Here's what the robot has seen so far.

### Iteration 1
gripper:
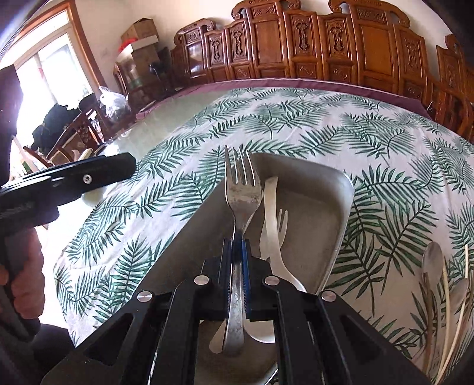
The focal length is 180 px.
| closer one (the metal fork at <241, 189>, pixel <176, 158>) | metal fork at <241, 189> |
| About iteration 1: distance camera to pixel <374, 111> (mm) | 306 |

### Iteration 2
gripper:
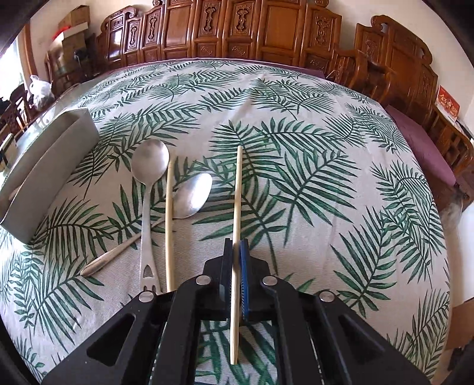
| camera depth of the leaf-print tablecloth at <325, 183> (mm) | 168 |
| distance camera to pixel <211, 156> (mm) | 183 |

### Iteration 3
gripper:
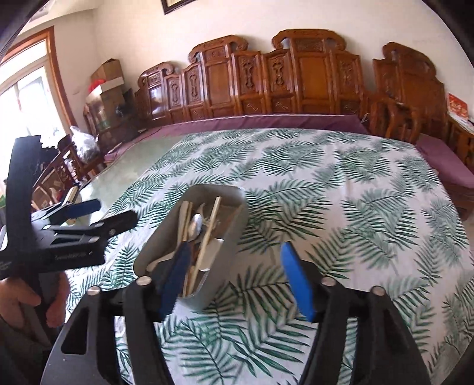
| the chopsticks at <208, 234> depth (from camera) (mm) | 286 |
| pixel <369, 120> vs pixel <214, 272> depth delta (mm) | 538 |
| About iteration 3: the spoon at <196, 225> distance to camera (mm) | 288 |
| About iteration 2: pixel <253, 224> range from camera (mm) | 141 |
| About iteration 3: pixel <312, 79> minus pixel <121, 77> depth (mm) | -424 |
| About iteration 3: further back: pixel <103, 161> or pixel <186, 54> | pixel <103, 161> |
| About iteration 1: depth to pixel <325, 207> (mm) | 183 |
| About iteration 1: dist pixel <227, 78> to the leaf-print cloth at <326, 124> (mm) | 1250 |
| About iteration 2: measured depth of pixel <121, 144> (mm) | 199 |
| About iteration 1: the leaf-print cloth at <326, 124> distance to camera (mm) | 300 |
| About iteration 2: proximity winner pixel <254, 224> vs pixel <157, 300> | pixel <157, 300> |
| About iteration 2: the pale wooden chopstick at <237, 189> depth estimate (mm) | 155 |
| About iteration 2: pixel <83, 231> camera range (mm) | 129 |
